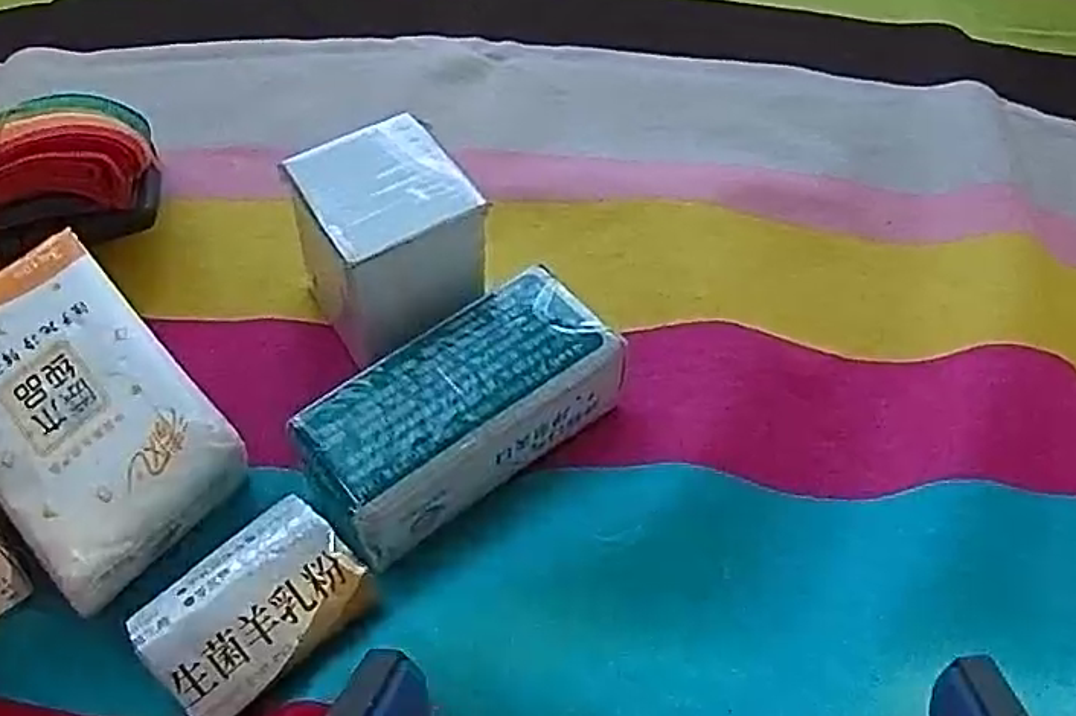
Bucketing x into two bins where bin 0 is the right half, which does the milk-powder packet @ (250, 610) fall in, column 1 or column 0?
column 1
As the camera sees it, on which side, right or left, is the milk-powder packet @ (250, 610) free to be touched without a sideways swipe also catching the teal pack?
left
